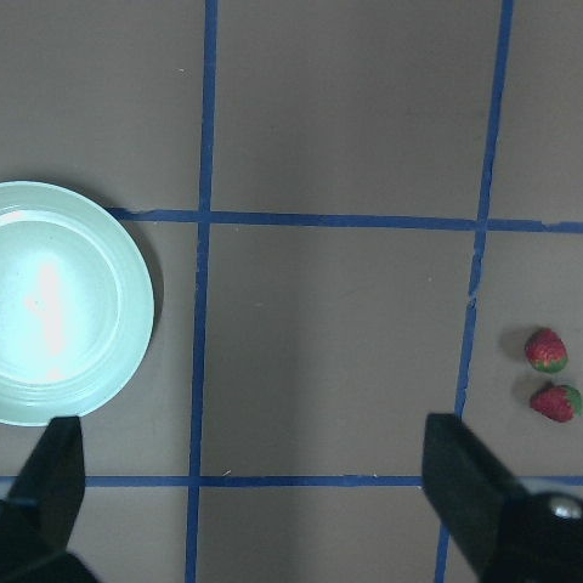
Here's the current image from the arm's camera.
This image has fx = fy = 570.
Rotating the image by a full turn, which half holds the strawberry seen at (545, 351), left or right?
Answer:
right
During a right-to-left gripper sweep in the camera's view, is the strawberry seen at (545, 351) reached after or before the gripper's present spot?
Answer:
before
Imagine wiping the image blank with a sideways stroke beginning at the right border. Does the plate seen at (27, 290) vanish ahead of the centre point?
Answer:
no
